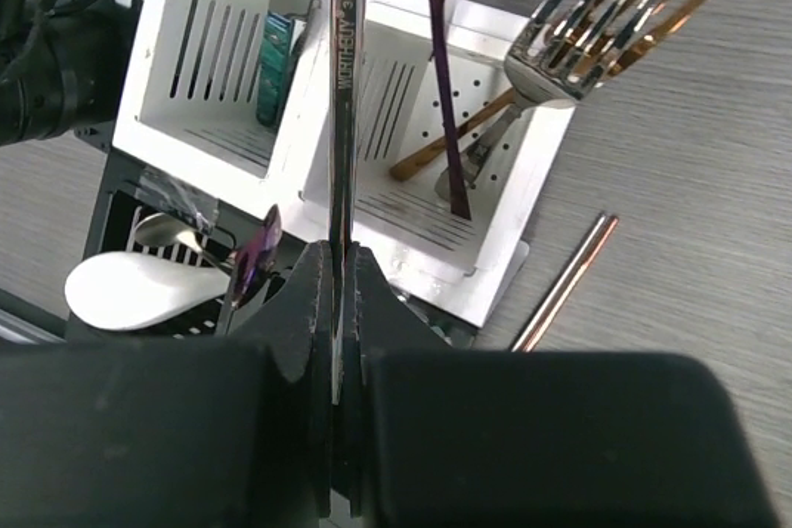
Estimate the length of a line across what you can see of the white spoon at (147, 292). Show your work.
Actual size ≈ 3.5 cm
Opposite edges: (147, 255), (147, 326)
Size in the image = 326 − 255 = 71 px
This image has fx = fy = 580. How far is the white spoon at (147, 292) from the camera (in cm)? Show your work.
Distance = focal length × actual size / size in the image = 580 × 3.5 / 71 = 28.6 cm
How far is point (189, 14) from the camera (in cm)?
26.3
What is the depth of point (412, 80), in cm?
30.3
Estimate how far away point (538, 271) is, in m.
0.324
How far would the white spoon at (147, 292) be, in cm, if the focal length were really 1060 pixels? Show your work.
Distance = focal length × actual size / size in the image = 1060 × 3.5 / 71 = 52.3 cm
